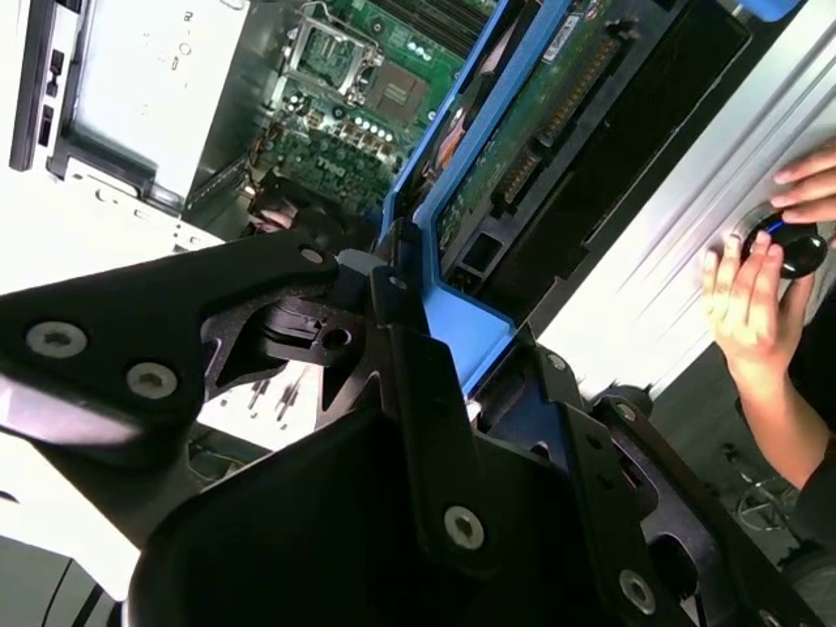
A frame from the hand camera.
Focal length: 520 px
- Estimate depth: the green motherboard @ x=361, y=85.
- 17.0 inches.
